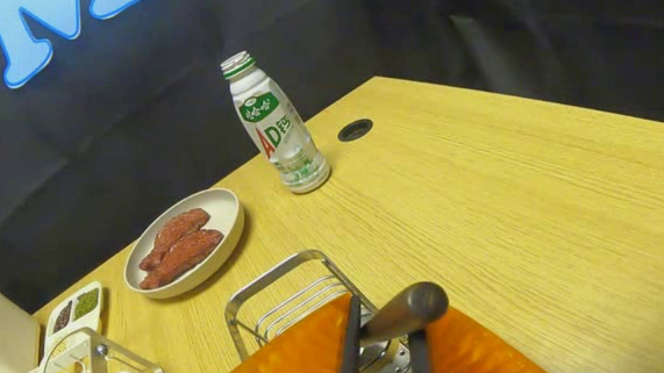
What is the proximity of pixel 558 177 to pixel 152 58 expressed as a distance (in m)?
0.630

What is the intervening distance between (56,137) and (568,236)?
735 mm

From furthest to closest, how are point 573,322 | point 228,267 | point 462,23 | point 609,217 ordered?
1. point 462,23
2. point 228,267
3. point 609,217
4. point 573,322

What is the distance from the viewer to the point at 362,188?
1.384 ft

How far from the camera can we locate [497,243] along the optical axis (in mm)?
258

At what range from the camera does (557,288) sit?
0.652 ft

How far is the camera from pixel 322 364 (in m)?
0.100

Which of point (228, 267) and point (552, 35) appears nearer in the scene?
point (228, 267)

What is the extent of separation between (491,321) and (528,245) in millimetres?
70

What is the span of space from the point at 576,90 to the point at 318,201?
551mm

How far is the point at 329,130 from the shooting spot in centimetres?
62.9

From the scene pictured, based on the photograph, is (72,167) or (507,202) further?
(72,167)

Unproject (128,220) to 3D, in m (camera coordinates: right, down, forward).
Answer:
(-0.383, 0.081, 0.642)

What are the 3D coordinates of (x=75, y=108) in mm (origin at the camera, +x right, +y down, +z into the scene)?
(-455, -136, 541)

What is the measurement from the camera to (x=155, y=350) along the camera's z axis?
1.127 ft

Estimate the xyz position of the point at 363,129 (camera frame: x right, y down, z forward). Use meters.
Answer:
(0.046, -0.097, 0.560)

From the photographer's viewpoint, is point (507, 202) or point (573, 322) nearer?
point (573, 322)

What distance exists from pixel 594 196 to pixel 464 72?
677 mm

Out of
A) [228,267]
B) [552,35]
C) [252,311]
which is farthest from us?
[552,35]

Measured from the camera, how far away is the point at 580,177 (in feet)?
0.850

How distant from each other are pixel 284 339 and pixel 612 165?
28.4cm

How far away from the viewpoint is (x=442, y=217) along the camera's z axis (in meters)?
0.316

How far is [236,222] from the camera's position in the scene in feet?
1.435
